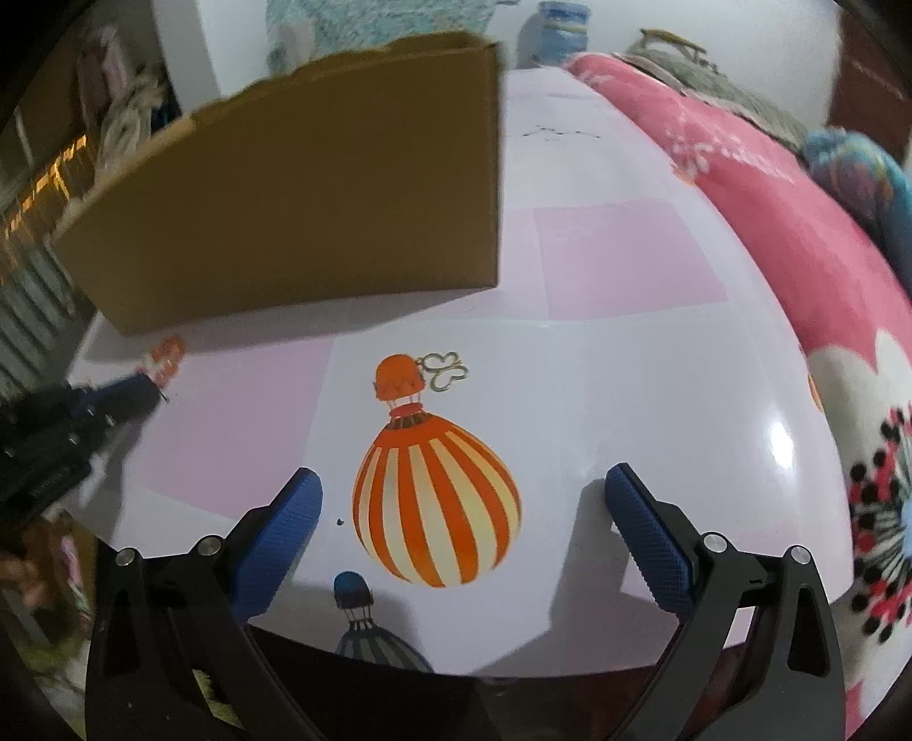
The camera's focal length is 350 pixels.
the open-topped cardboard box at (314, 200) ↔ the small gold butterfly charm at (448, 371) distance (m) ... 0.09
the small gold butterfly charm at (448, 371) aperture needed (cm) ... 2
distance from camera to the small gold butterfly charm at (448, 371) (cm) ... 14
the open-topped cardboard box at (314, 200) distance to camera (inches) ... 5
